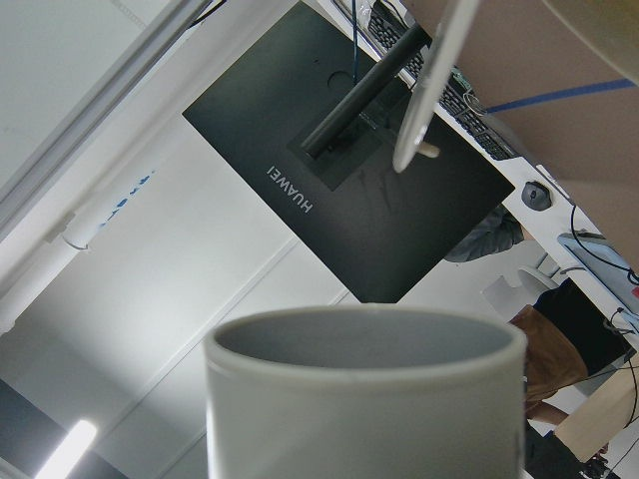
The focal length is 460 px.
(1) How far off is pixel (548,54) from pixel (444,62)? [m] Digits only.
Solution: 0.433
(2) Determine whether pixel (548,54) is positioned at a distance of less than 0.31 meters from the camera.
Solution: No.
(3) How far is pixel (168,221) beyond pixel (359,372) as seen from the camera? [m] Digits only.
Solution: 2.476
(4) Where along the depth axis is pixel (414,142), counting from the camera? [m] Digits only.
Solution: 0.150
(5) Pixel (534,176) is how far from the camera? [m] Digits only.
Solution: 1.040
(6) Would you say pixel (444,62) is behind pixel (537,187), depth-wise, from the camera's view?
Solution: No.
